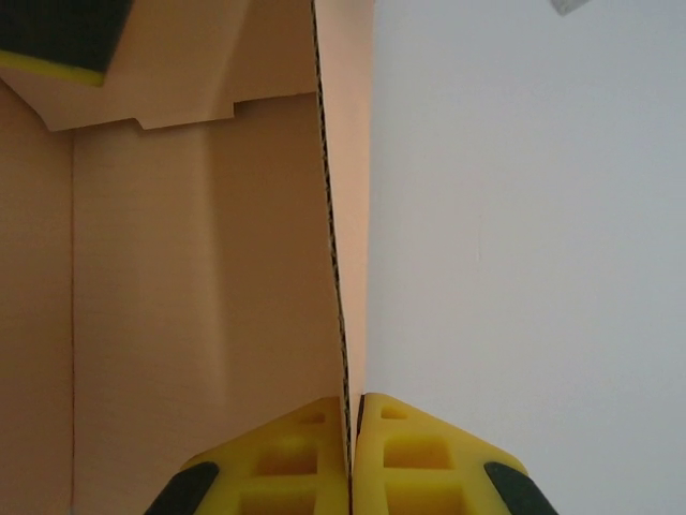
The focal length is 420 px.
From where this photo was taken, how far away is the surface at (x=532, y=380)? Approx. 0.421 metres.
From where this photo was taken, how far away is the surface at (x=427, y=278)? Approx. 0.443 metres.
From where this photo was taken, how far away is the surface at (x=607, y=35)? Approx. 0.383 metres.
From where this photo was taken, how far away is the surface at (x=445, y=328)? Approx. 0.443 metres.
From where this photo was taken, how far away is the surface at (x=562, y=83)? Approx. 0.393 metres.
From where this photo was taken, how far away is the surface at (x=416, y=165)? Approx. 0.434 metres.
